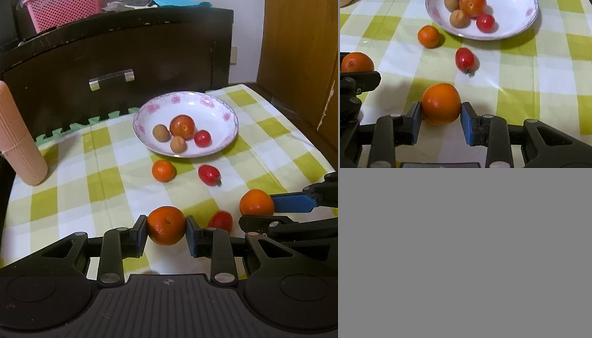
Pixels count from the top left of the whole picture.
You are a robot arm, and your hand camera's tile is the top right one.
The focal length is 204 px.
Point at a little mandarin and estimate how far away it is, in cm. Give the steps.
Location: (429, 37)
Edges: (420, 29), (437, 44)
Size in the image = sqrt((437 - 420)^2 + (44 - 29)^2) = 23 px
Physical size: about 3.2 cm
Distance from the camera = focal length * physical size / size in the image = 204 * 3.2 / 23 = 28.4 cm
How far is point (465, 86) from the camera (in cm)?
25.7
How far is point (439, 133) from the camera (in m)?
0.223
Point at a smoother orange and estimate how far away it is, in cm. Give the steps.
Location: (442, 103)
Edges: (439, 83), (443, 124)
Size in the image = sqrt((443 - 439)^2 + (124 - 83)^2) = 41 px
Physical size: about 2.9 cm
Distance from the camera = focal length * physical size / size in the image = 204 * 2.9 / 41 = 14.4 cm
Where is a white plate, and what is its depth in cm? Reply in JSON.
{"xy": [517, 12], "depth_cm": 31.1}
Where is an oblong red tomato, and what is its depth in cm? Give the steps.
Location: (464, 60)
Edges: (457, 68), (473, 54)
Size in the image = sqrt((473 - 457)^2 + (68 - 54)^2) = 21 px
Physical size: about 2.8 cm
Distance from the camera = focal length * physical size / size in the image = 204 * 2.8 / 21 = 27.2 cm
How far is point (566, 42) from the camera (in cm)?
27.6
